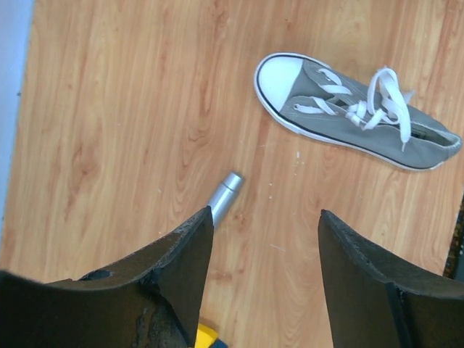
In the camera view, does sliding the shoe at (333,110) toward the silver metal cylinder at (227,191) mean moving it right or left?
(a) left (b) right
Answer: (a) left
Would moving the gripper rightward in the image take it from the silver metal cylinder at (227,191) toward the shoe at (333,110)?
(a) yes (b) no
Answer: (a) yes
